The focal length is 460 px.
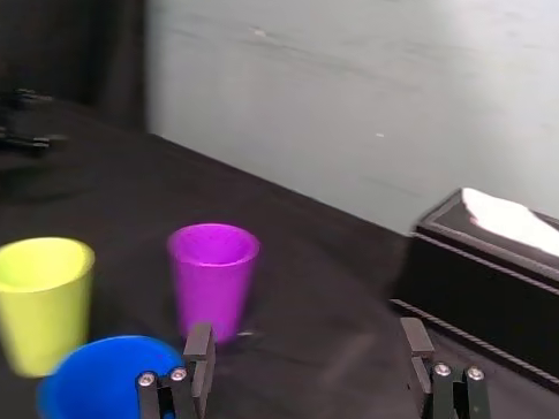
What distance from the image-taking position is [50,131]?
0.770 m

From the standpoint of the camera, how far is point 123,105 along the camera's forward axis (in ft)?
3.559

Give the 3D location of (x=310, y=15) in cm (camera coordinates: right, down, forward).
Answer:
(6.0, -37.5, 86.2)

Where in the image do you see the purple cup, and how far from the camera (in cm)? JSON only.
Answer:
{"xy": [212, 277], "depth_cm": 33.1}

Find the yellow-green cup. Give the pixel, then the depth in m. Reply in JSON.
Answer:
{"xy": [34, 298], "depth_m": 0.278}

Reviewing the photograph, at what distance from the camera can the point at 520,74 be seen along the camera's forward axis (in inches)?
26.45

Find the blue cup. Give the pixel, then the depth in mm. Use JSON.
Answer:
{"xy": [100, 395], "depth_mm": 255}

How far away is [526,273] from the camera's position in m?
0.351

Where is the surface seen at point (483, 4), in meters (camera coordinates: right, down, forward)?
(0.309, -0.312, 0.675)

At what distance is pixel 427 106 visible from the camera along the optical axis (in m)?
0.771

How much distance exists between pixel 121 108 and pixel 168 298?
795 mm

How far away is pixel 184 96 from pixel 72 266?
88.3 centimetres

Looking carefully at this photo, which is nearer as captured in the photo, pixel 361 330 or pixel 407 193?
pixel 361 330

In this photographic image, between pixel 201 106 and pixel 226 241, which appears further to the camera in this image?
pixel 201 106

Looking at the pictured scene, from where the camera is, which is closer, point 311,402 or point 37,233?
point 311,402

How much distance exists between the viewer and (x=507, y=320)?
0.371 m

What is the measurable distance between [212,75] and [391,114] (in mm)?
461

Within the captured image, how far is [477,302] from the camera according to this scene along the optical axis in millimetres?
382

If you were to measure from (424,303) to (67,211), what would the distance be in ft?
1.343

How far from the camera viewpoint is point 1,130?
46.6 centimetres
